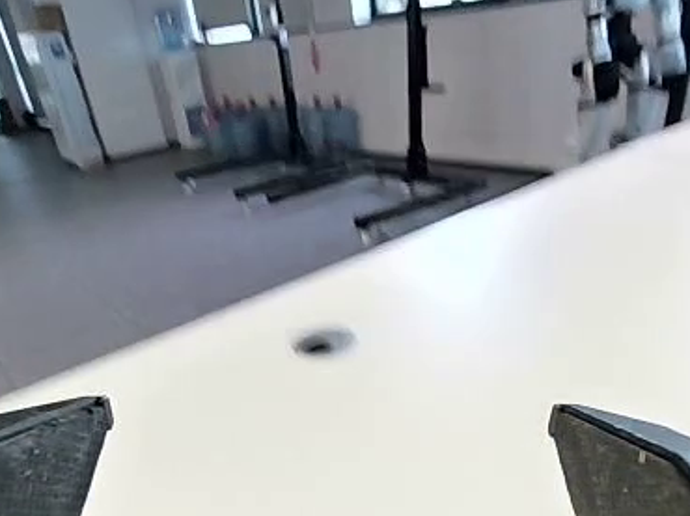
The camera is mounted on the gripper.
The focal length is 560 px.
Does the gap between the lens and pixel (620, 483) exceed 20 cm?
nope

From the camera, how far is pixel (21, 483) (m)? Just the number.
0.072

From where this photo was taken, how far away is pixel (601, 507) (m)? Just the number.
0.079

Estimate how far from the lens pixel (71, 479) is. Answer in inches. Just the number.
3.3

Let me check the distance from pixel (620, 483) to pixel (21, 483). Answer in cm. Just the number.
8.2

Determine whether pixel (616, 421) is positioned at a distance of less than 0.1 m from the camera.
yep

